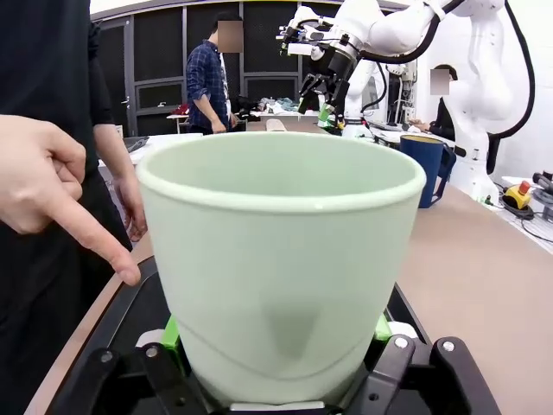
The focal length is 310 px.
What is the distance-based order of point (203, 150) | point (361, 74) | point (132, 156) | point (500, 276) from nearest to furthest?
point (203, 150), point (500, 276), point (132, 156), point (361, 74)

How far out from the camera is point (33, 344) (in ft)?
0.834

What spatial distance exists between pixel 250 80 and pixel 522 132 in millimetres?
3580

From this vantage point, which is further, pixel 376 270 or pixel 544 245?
pixel 544 245

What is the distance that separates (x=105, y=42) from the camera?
3.749 metres

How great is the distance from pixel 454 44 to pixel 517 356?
13.408 feet

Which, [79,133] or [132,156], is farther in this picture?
[132,156]

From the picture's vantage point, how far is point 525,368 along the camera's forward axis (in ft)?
0.555

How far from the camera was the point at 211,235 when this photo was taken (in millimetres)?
61

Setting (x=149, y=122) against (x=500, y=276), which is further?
(x=149, y=122)

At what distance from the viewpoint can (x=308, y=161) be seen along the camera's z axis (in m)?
0.126

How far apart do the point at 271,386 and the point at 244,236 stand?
52 mm

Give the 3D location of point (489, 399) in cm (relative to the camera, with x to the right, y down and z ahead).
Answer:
(6.2, 5.4, 6.3)

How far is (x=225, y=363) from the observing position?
8.1 cm

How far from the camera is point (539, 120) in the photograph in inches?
79.90

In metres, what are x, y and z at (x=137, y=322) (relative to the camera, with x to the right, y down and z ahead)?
(-0.117, 0.093, 0.237)

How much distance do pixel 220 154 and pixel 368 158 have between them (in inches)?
2.20

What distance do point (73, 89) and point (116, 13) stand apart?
466.6 cm

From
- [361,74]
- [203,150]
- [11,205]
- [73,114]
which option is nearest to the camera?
[203,150]

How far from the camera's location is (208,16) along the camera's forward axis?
382.1cm

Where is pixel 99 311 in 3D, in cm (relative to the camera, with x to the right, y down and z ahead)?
(-15.6, 8.8, 23.7)

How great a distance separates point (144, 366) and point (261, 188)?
82 mm

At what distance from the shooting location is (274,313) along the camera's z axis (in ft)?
0.223
